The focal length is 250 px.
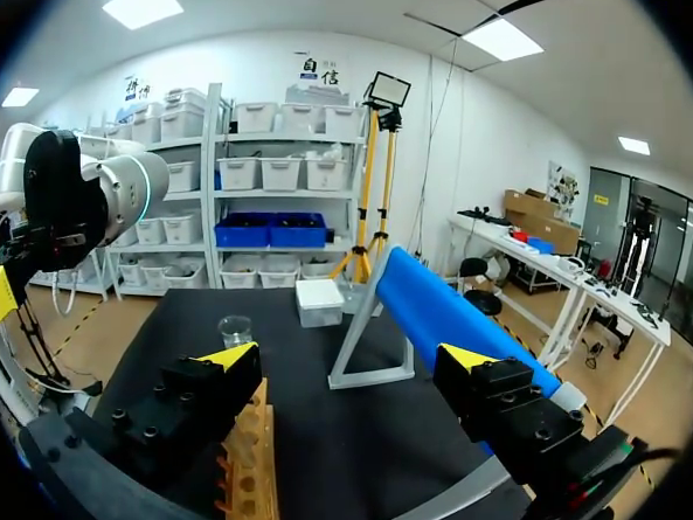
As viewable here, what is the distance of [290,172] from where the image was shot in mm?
1592

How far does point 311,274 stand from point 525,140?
3.40 meters

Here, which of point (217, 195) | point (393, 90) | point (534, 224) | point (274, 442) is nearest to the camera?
point (274, 442)

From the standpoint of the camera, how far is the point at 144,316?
1.54 m

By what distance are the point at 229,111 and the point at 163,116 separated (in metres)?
0.64

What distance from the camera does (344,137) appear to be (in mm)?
1635

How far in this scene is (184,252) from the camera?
75.87 inches

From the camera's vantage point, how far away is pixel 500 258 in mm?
2611

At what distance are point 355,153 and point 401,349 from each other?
1.91 meters

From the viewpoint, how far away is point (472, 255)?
2.81 metres

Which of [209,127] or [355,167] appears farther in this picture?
[355,167]

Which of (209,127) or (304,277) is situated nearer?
(209,127)

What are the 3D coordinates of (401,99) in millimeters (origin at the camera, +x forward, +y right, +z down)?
(1450, 384, -1134)

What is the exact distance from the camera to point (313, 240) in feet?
5.93

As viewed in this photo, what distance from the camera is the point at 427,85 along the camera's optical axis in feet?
6.76

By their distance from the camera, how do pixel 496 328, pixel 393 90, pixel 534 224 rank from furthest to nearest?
pixel 534 224 > pixel 393 90 > pixel 496 328

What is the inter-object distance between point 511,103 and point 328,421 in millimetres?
3829

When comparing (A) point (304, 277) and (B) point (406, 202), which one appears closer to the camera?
(A) point (304, 277)

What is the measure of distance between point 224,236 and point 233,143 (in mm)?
890

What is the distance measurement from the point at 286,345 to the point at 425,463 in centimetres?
36.8

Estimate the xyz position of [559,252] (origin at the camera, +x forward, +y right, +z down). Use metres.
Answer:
(2.231, 2.658, -0.088)

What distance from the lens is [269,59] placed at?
167.7 centimetres

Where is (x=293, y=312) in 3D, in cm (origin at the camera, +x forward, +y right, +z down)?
(62.9, -13.8, 13.8)
